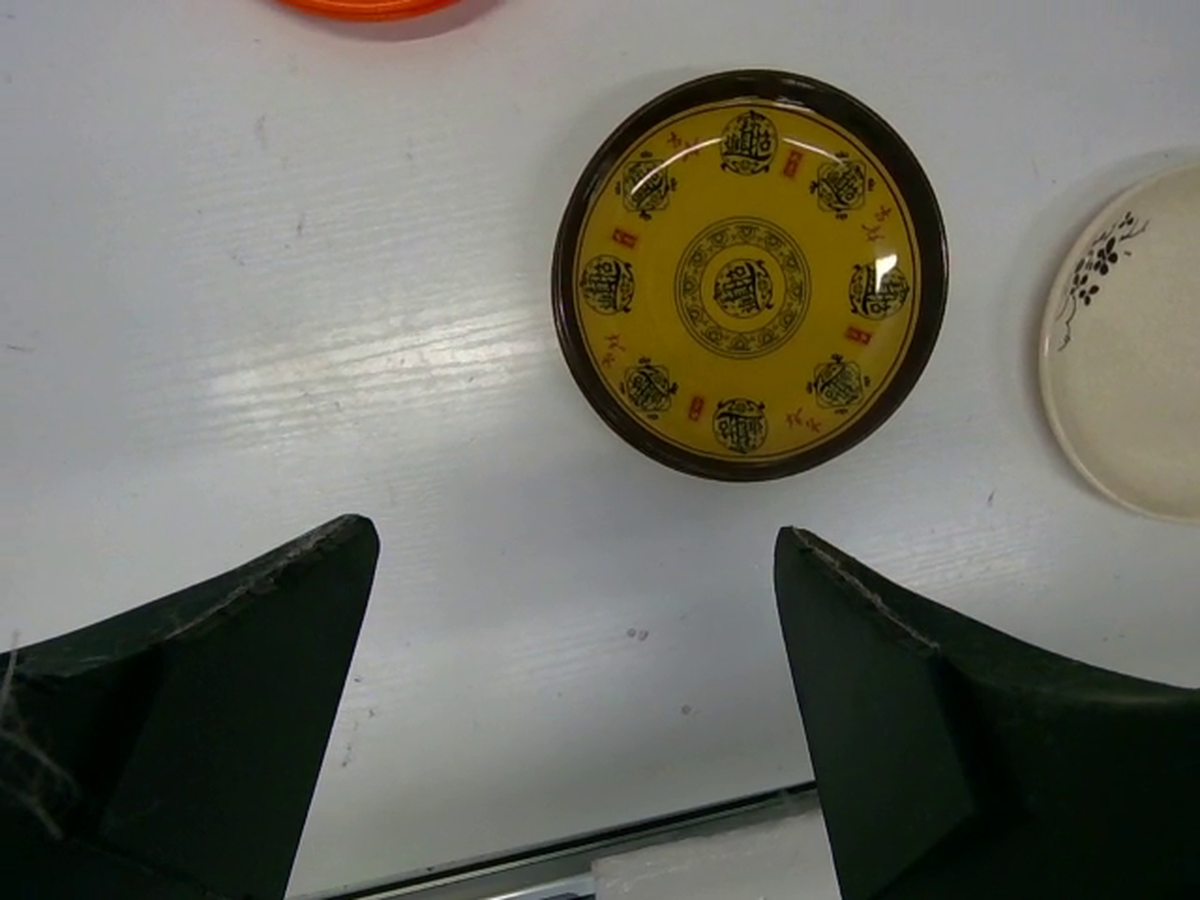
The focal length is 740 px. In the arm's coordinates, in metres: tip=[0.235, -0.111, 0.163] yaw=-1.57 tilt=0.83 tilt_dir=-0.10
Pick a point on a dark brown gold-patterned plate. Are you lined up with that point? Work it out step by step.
Dark brown gold-patterned plate: at (752, 248)
Spot straight below the gripper: (547, 476)
Gap right in the image ≈ 0.080 m
Gap up in the image ≈ 0.091 m
Image right, in the arm's axes = (cos(yaw), sin(yaw)) = (cos(-1.57), sin(-1.57)) = (0.001, -1.000)
Image up, in the arm's axes = (-sin(yaw), cos(yaw)) = (1.000, 0.001)
Move = gap right × image right + gap up × image up = 0.080 × (0.001, -1.000) + 0.091 × (1.000, 0.001) = (0.091, -0.080) m
Target = tip + move = (0.235, -0.111) + (0.091, -0.080) = (0.326, -0.191) m
Length of the move = √(0.091² + (-0.080)²) = 0.121 m
Lined up (within 0.02 m)? 0.121 ≥ 0.02, so no
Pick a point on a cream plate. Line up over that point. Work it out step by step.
Cream plate: at (1122, 314)
Spot straight below the gripper: (547, 476)
Gap right in the image ≈ 0.245 m
Gap up in the image ≈ 0.070 m
Image right, in the arm's axes = (cos(yaw), sin(yaw)) = (cos(-1.57), sin(-1.57)) = (0.001, -1.000)
Image up, in the arm's axes = (-sin(yaw), cos(yaw)) = (1.000, 0.001)
Move = gap right × image right + gap up × image up = 0.245 × (0.001, -1.000) + 0.070 × (1.000, 0.001) = (0.070, -0.245) m
Target = tip + move = (0.235, -0.111) + (0.070, -0.245) = (0.305, -0.356) m
Length of the move = √(0.070² + (-0.245)²) = 0.255 m
Lined up before moving (within 0.02 m)? 0.255 ≥ 0.02, so no
